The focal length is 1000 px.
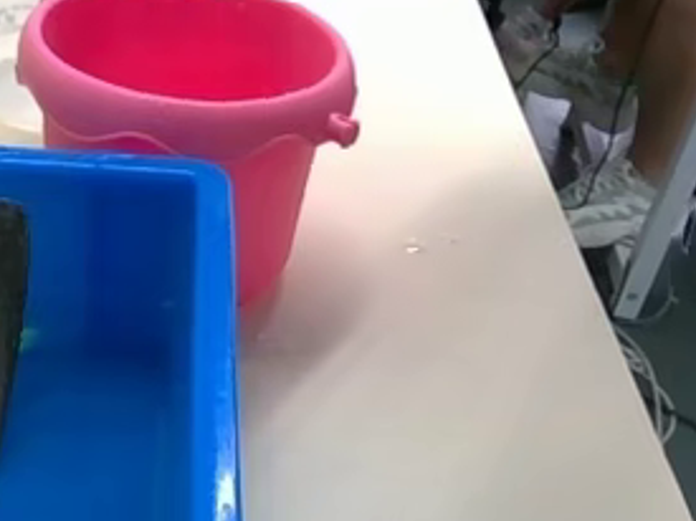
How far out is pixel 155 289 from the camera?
31.7 cm

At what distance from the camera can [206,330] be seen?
241 mm

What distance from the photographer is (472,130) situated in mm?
537

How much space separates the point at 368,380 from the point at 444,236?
0.112 metres

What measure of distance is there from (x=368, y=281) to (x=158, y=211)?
0.124 metres

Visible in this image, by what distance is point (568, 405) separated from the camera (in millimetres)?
359

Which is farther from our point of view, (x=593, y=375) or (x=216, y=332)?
(x=593, y=375)

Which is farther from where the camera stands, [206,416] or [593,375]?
[593,375]

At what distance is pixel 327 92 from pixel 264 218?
4.7 centimetres

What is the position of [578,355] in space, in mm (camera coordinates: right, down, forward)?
(88, 36, 384)

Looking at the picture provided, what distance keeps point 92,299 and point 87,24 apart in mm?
109

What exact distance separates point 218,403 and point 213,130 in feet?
0.355

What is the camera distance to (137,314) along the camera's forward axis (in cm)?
32.0

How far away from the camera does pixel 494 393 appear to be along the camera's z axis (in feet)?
1.174

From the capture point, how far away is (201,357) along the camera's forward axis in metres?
0.234

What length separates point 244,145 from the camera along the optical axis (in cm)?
31.0

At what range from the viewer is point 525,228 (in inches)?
18.08

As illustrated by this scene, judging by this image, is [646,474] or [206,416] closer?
[206,416]

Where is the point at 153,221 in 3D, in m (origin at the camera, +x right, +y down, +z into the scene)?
(-0.061, -0.012, 0.304)

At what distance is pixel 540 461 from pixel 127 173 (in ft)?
0.539

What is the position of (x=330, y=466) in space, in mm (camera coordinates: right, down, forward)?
(-7, 65, 313)
